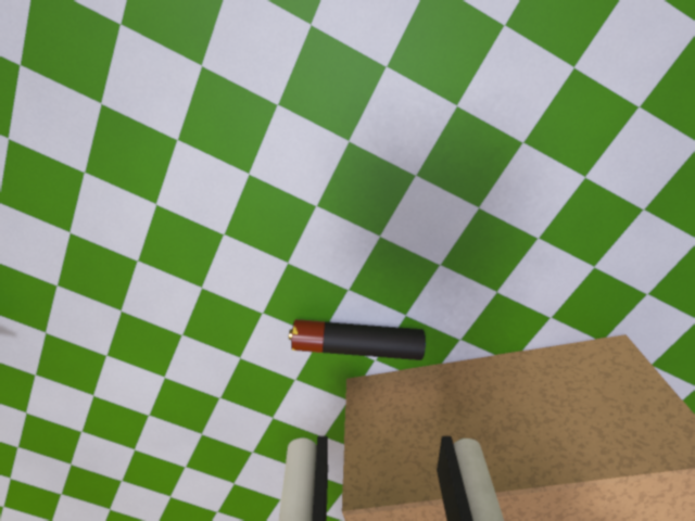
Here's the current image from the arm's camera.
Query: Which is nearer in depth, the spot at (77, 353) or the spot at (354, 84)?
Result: spot at (354, 84)
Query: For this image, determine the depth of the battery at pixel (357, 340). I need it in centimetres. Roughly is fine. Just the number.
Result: 15
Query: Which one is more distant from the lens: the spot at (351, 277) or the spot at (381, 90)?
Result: spot at (351, 277)
